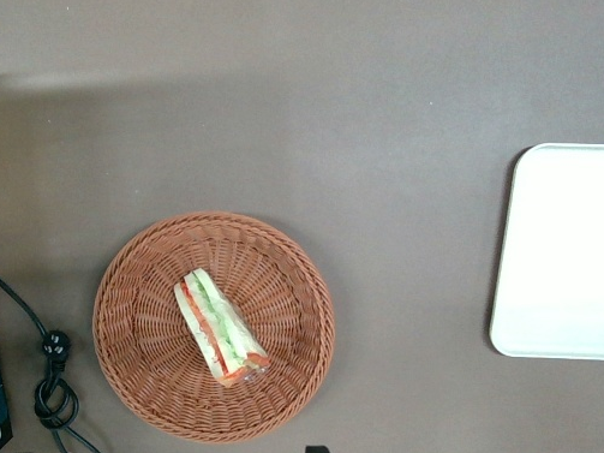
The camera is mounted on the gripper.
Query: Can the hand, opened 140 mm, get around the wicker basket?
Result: no
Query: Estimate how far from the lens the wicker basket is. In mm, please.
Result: 603 mm
